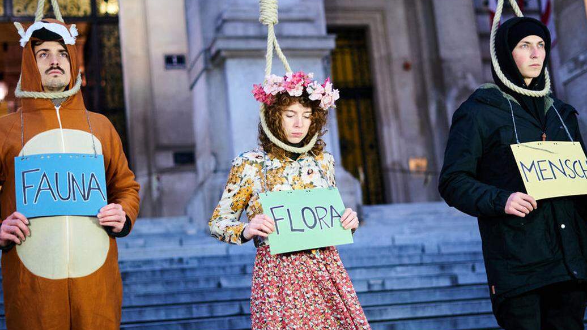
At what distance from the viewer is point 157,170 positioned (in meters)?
13.8

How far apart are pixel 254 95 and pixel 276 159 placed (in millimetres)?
391

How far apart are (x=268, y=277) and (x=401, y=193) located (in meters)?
11.1

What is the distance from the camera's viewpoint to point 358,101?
1540 centimetres

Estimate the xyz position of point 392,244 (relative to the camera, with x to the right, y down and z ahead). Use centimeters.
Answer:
(100, 81, 826)

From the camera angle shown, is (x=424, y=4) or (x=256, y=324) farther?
(x=424, y=4)

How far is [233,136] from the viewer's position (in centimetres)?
951

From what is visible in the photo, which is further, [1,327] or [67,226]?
[1,327]

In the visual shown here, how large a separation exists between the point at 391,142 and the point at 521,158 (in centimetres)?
1111

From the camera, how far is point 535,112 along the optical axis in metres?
4.21

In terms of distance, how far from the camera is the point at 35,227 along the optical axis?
3719 millimetres

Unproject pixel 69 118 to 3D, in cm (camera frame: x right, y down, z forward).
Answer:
(-110, -23, 400)

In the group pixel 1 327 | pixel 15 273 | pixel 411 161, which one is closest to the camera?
pixel 15 273

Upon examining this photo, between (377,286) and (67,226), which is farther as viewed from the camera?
(377,286)

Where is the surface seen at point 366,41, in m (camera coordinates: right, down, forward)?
(1.41, -2.38, 15.63)

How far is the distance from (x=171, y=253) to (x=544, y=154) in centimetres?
508

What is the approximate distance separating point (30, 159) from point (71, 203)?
29 cm

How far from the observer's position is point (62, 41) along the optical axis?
13.3 feet

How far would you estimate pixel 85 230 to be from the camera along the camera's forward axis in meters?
3.78

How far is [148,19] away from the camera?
14.4m

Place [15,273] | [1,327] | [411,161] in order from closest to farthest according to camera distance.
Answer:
[15,273] < [1,327] < [411,161]

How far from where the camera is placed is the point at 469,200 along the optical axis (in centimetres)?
391

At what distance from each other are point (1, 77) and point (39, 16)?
1447cm
